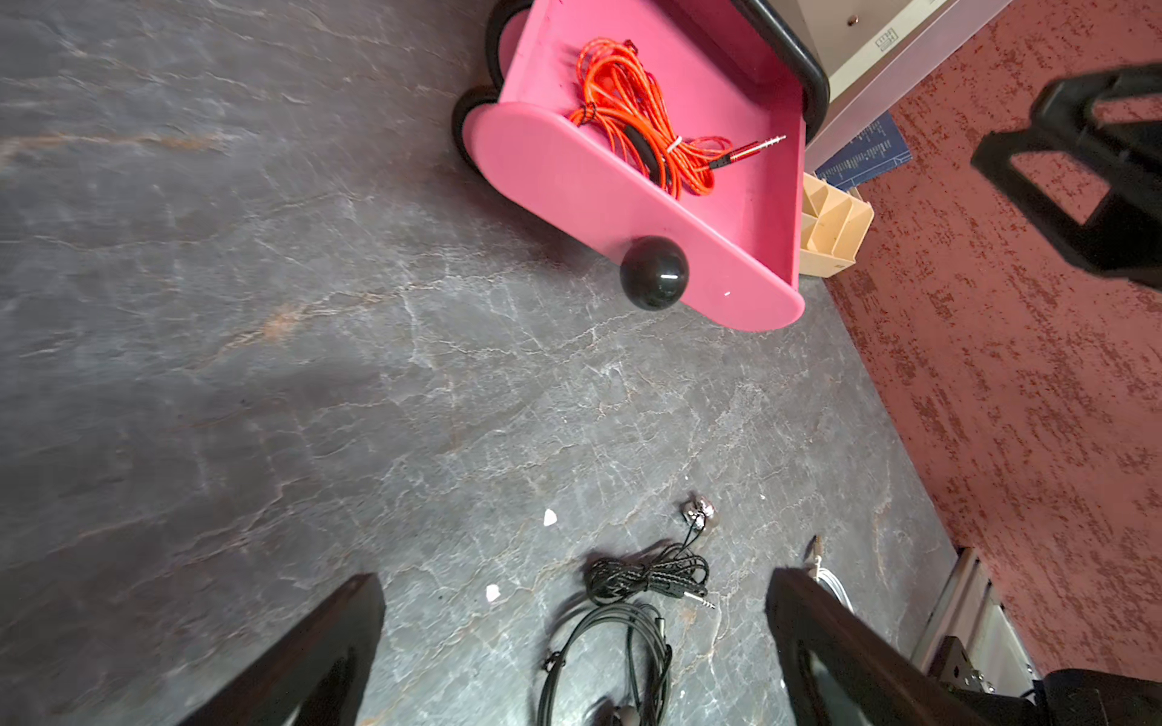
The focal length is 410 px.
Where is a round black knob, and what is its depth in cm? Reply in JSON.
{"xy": [655, 268], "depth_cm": 17.1}
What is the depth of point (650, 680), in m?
0.235
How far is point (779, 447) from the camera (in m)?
0.405
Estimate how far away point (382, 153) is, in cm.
26.8
